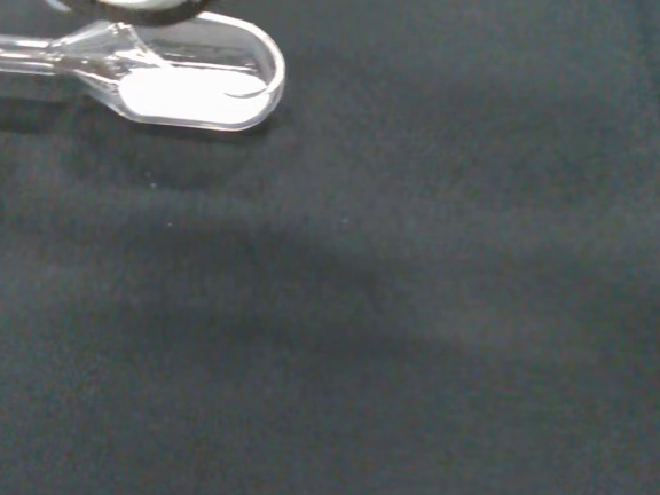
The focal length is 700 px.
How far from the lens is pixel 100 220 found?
20.3 cm

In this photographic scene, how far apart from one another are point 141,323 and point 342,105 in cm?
9.5

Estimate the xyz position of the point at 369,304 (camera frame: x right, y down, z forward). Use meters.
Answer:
(0.011, 0.015, 0.189)

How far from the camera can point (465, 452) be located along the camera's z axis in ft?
0.548

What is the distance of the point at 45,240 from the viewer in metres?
0.200

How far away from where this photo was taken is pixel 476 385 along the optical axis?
0.176 metres

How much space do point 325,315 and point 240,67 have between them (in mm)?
90

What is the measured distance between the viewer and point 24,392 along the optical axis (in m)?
0.175

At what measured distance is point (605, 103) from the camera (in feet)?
0.747

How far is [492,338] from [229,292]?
7.1 centimetres

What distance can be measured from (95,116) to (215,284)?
0.076 metres

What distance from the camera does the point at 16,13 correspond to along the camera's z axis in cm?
25.0

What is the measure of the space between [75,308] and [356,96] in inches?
4.31

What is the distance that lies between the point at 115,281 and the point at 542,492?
0.121 meters

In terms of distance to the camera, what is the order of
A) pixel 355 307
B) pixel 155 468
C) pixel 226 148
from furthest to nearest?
pixel 226 148
pixel 355 307
pixel 155 468

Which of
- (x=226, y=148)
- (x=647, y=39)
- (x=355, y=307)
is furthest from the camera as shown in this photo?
(x=647, y=39)

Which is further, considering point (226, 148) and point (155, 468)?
point (226, 148)

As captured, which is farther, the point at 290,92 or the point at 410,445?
the point at 290,92

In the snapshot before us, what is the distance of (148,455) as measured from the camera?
167mm

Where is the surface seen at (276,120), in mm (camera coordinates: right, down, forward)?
(-17, -41, 224)

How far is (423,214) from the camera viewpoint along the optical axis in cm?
20.4

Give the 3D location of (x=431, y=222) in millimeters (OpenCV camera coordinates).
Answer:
(29, -7, 203)

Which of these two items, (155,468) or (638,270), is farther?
(638,270)
